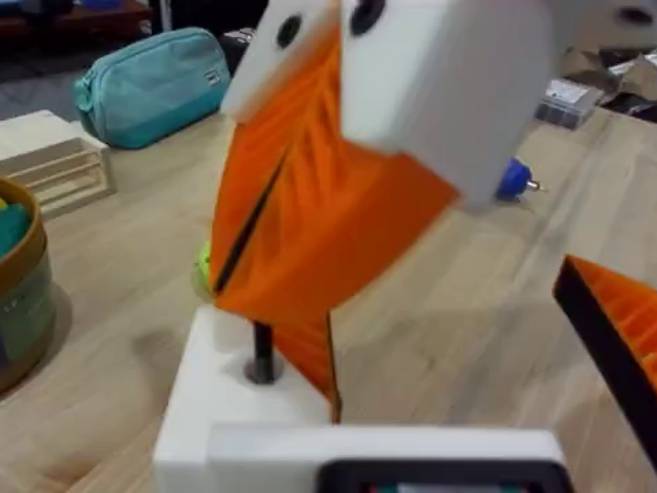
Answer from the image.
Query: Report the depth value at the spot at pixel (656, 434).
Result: Depth: 9.3cm.
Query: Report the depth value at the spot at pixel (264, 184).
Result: Depth: 14.8cm.
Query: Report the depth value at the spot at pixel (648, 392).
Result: Depth: 9.5cm.
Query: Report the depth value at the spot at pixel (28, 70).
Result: Depth: 143.1cm.
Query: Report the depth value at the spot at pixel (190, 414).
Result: Depth: 11.4cm.
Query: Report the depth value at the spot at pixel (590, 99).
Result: Depth: 79.4cm.
